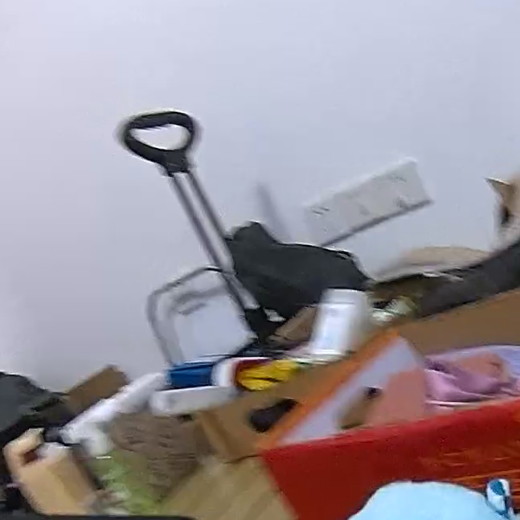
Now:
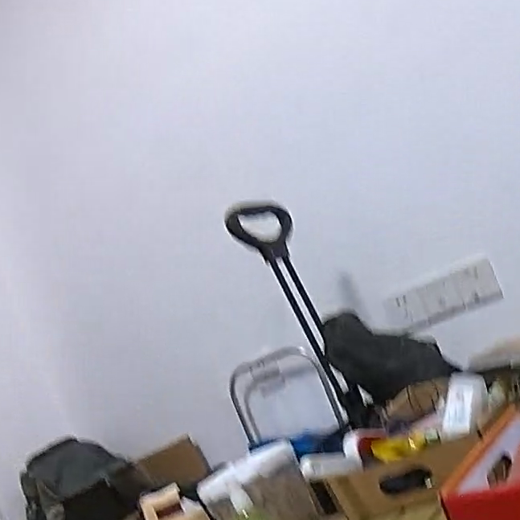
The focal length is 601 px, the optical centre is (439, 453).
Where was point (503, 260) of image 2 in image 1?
[431, 164]
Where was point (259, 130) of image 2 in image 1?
[173, 37]
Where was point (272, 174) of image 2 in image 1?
[186, 83]
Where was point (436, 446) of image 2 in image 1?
[307, 373]
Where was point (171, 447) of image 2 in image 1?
[94, 377]
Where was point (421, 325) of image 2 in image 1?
[344, 235]
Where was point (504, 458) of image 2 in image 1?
[371, 393]
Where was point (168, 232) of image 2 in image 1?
[85, 152]
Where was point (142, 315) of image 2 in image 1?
[63, 240]
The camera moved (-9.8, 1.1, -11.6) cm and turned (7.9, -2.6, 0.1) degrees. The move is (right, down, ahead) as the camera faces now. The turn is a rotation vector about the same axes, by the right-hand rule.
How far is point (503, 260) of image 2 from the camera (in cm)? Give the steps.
Same point in image 1: (431, 164)
Lens distortion: too large to triangulate
Depth by eye ≈ 115.9 cm
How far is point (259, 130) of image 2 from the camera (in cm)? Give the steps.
Same point in image 1: (173, 37)
Lens distortion: too large to triangulate
Depth by eye ≈ 119.6 cm
